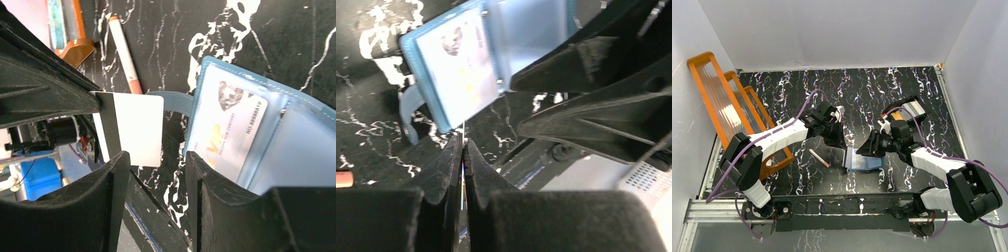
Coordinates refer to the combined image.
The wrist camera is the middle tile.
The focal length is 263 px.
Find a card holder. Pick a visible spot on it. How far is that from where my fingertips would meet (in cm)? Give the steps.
Where the fingertips would meet: pixel (461, 140), depth: about 14.9 cm
Card holder: pixel (529, 28), depth: about 24.9 cm
Forward = object depth - fingertip depth = 24.9 - 14.9 = 10.0 cm
Right of the fingertips: about 6.3 cm
Down from the fingertips: about -9.4 cm
Total distance = sqrt(forward^2 + right^2 + down^2) = sqrt(10.0^2 + 6.3^2 + (-9.4)^2) = 15.1 cm
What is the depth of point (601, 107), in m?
0.146
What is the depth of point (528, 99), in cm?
31.6
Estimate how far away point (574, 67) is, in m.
0.189
